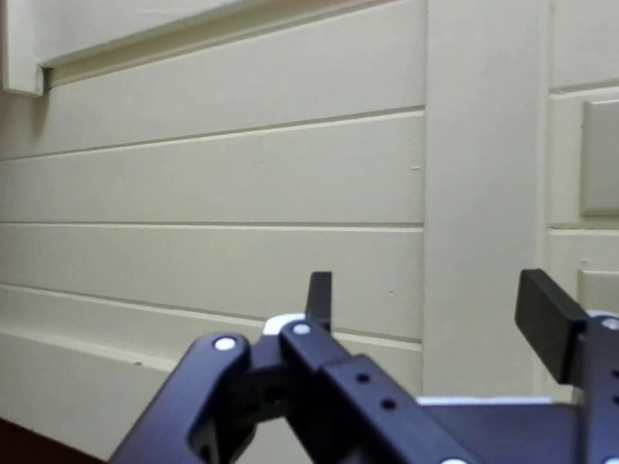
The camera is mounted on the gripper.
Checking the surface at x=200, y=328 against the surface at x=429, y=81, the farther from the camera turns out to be the surface at x=200, y=328.
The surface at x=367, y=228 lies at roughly 35 centimeters from the camera.
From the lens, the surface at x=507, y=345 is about 28 centimeters away.
